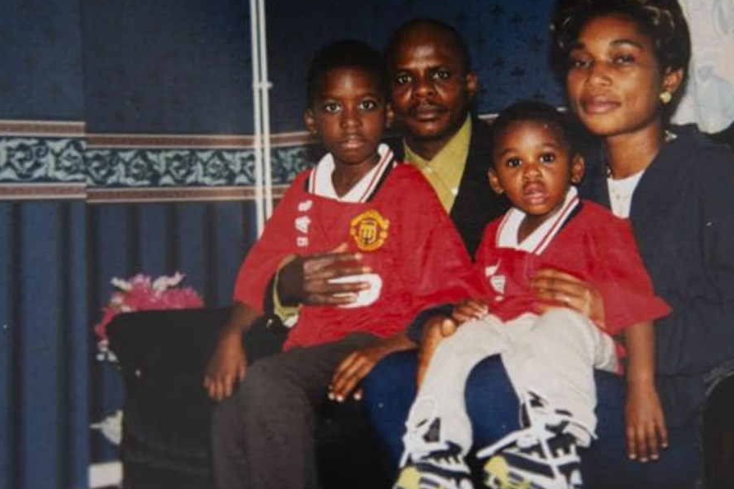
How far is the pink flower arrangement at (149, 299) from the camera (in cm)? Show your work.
Endpoints: (96, 356), (197, 291)
Actual span ≈ 28.9 cm
Span in pixels = √((197 - 96)² + (356 - 291)²) = 120 px
Focal length ≈ 1020 px
Distance from the camera = focal length · actual span / span in pixels = 1020 · 28.9 / 120 = 245.7 cm
